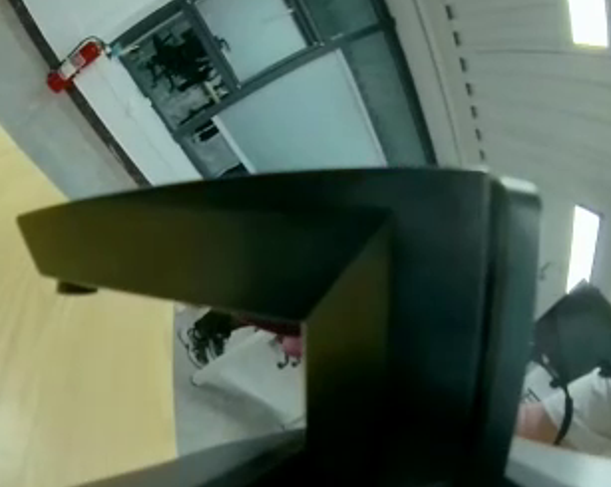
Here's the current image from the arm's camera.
distant one of the spot at x=170, y=162, the spot at x=309, y=146 = spot at x=309, y=146
the spot at x=428, y=34 depth estimate (m) = 2.10
the spot at x=196, y=163 depth value (m) = 2.54
the spot at x=160, y=313-the spot at x=263, y=18 closer to camera = spot at x=160, y=313
lens-to-spot at x=132, y=396 distance (m) = 0.30
